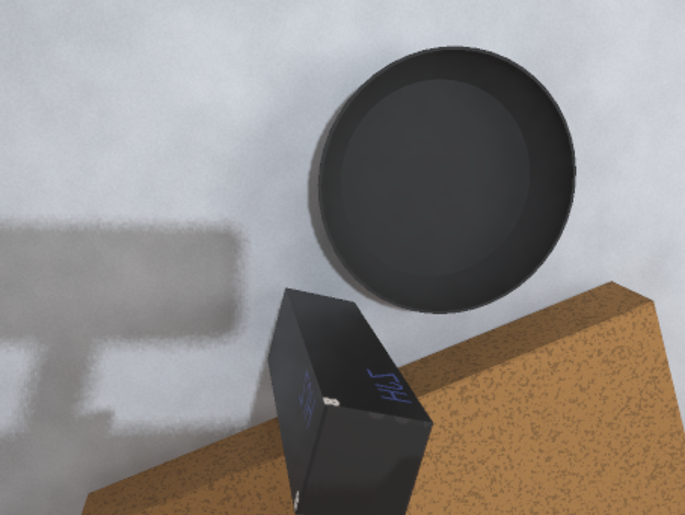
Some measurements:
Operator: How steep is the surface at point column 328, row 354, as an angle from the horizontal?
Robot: 90 deg
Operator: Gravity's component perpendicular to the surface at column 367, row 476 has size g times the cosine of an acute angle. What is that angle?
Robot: 0 deg
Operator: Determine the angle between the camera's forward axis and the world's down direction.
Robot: 16 deg
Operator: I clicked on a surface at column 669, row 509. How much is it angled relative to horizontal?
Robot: 0 deg
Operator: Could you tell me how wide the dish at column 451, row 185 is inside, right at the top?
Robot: 9.1 centimetres
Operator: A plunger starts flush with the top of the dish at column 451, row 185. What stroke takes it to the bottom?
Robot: 1.6 centimetres
